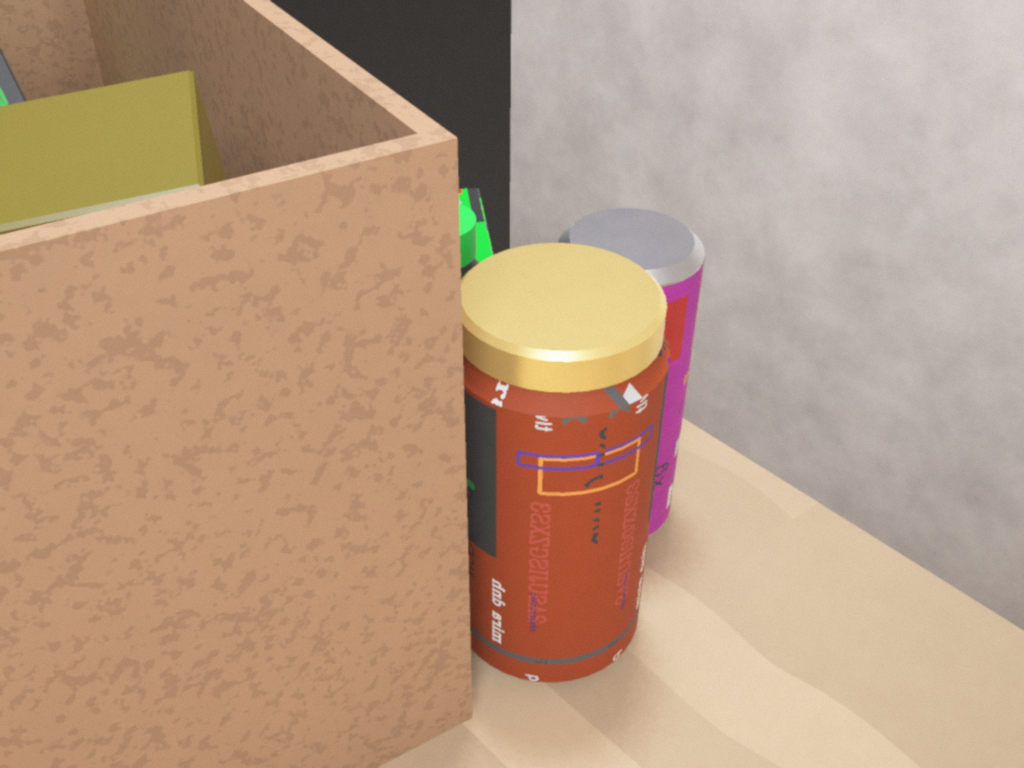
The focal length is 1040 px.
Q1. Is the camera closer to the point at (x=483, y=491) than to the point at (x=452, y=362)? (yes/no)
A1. no

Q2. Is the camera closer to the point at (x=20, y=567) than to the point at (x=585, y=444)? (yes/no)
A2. yes

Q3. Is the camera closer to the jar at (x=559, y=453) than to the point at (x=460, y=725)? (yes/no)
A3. yes

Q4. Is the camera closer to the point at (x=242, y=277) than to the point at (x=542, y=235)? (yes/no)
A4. yes

